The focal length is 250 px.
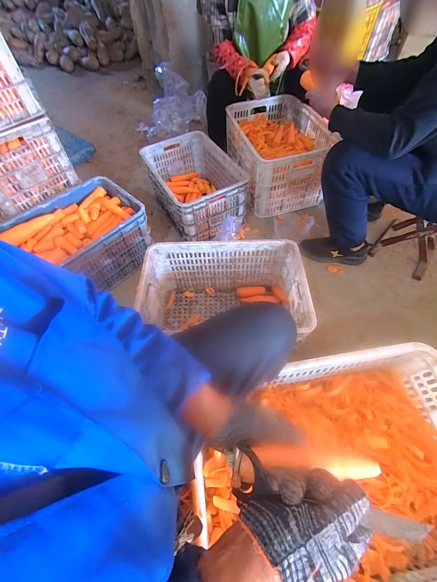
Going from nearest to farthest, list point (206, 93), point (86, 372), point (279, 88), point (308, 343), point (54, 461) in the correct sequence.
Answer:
point (54, 461), point (86, 372), point (308, 343), point (279, 88), point (206, 93)

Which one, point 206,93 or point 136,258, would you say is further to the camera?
point 206,93

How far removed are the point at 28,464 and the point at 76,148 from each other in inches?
76.98

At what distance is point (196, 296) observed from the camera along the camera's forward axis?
3.472ft

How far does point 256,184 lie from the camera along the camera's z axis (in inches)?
46.93

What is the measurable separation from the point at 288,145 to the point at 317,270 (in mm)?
730

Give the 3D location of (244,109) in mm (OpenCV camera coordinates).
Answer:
(150, -1047, 1418)

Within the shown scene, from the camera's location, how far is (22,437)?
161mm

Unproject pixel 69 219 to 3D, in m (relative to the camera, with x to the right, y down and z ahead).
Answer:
(-0.630, -0.301, 1.038)

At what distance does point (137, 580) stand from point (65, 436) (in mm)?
126

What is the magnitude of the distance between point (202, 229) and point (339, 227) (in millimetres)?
602

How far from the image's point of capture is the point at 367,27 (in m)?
1.48

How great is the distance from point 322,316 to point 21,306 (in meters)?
0.98

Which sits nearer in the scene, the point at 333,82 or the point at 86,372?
the point at 86,372

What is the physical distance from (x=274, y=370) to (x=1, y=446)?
395 millimetres

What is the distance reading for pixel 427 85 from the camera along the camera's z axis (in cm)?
62.2

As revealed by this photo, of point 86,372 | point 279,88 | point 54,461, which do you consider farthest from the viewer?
point 279,88

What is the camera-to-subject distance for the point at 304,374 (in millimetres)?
628

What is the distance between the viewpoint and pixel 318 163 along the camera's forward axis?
114.2cm

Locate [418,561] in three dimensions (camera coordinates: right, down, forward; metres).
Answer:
(0.410, 0.554, 0.504)

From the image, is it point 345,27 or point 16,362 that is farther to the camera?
point 345,27

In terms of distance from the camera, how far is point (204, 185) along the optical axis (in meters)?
1.43

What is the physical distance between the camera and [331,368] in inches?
24.86
